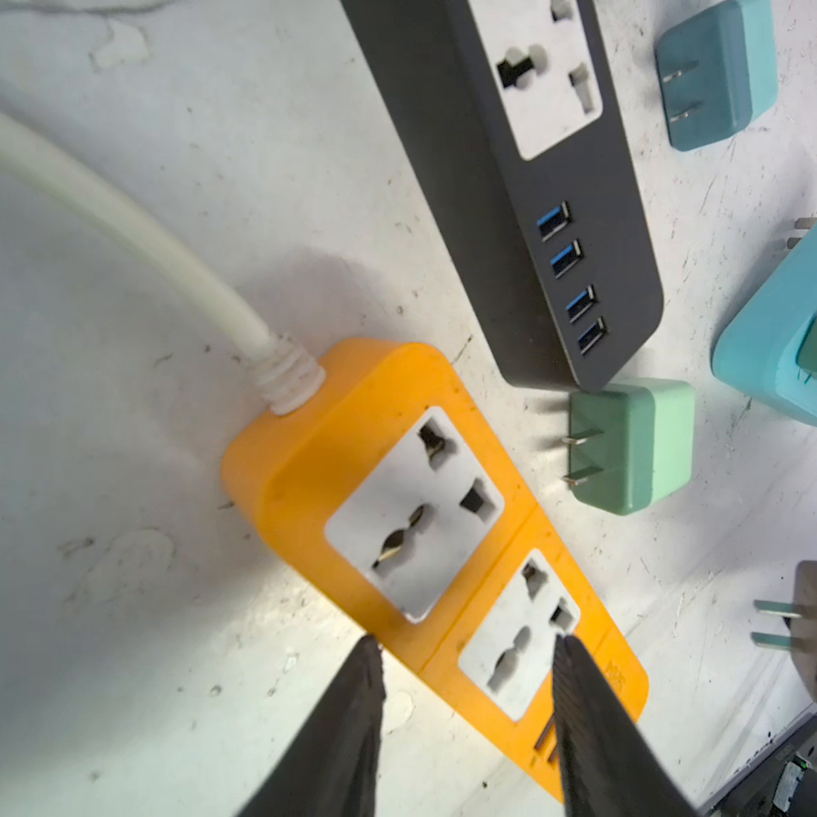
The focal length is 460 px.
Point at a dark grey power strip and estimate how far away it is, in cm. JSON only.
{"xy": [542, 219], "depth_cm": 11.6}
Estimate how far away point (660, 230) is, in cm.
19.6
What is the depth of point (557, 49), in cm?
11.0
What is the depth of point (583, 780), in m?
0.077
